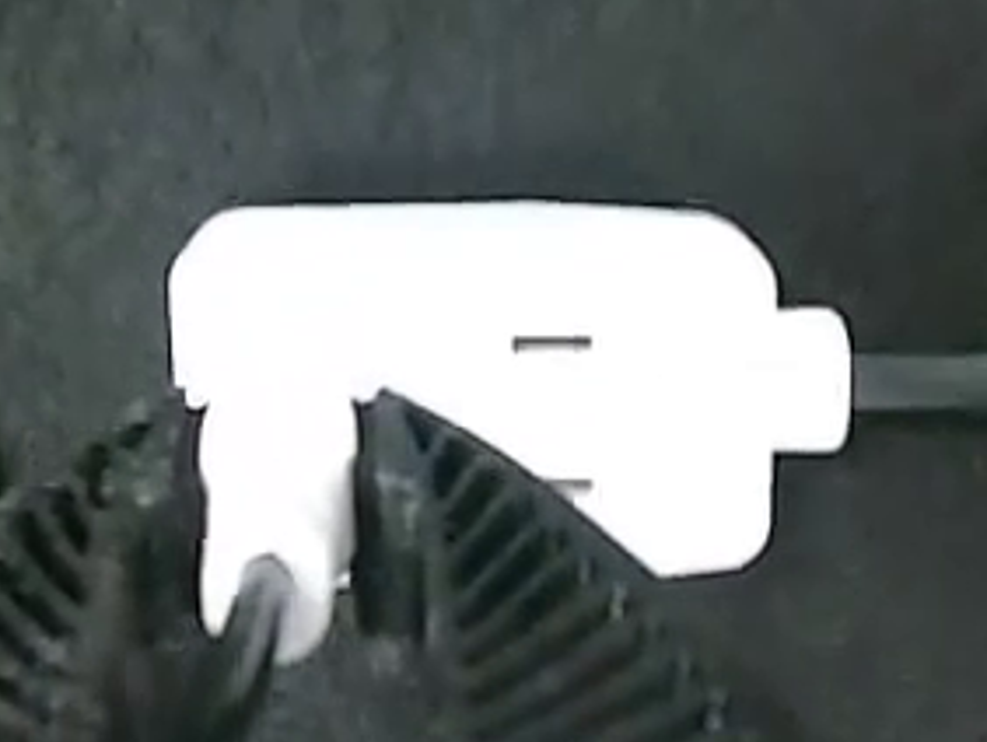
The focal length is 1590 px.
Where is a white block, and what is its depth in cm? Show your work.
Position in the image: (516, 369)
Endpoints: (206, 226), (837, 447)
Span in pixels = √((837 - 206)² + (447 - 226)²) = 669 px
Actual span ≈ 5.6 cm
Distance = focal length × actual span / span in pixels = 1590 × 5.6 / 669 = 13.3 cm
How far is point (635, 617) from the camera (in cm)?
10.2
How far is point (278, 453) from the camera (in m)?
0.124
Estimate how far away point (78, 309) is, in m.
0.142
